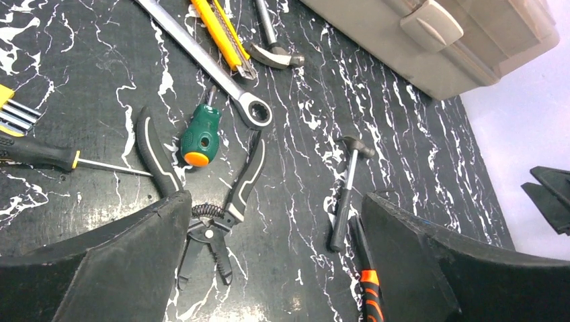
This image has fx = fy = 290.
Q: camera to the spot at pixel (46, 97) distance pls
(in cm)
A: I'd say 22.9 cm.
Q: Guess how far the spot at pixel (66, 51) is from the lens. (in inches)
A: About 9.8 in from the camera.
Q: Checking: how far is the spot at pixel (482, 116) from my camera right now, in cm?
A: Maybe 72.6 cm.
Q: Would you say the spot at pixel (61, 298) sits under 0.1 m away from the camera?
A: Yep.
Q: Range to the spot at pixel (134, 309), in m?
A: 0.092 m.
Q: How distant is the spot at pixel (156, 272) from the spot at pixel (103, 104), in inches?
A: Around 7.9 in, point to point.
